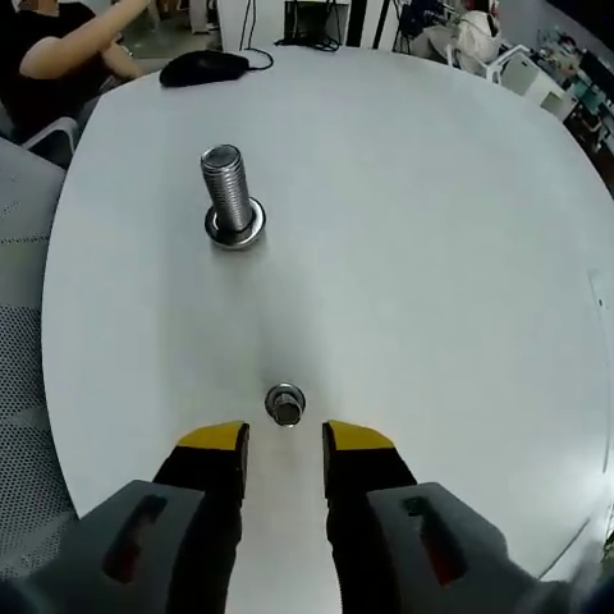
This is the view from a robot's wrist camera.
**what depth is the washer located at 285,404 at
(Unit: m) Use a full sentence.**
The camera is separated from the washer located at 285,404 by 0.127 m.

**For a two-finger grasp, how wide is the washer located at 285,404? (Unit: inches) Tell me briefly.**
The washer located at 285,404 has a width of 0.8 in.

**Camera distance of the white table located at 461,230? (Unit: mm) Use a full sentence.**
From the viewpoint of this photo, the white table located at 461,230 is 172 mm away.

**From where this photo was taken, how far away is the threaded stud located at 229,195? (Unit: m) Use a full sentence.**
The threaded stud located at 229,195 lies at roughly 0.130 m from the camera.

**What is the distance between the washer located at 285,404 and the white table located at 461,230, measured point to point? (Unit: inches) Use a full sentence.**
The distance separating the washer located at 285,404 and the white table located at 461,230 is roughly 7.5 in.

